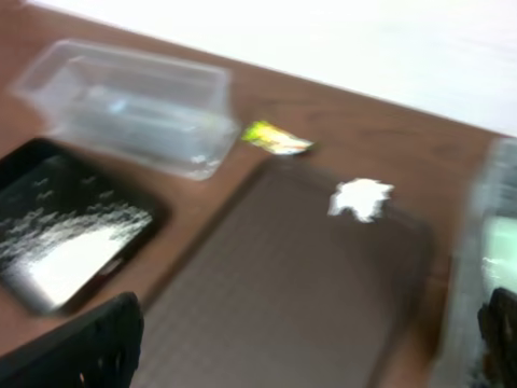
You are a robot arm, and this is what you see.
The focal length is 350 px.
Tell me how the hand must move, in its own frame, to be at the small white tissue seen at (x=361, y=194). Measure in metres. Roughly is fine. right 0.08 metres, down 0.14 metres, forward 0.39 metres
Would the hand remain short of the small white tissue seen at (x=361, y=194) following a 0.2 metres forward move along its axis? yes
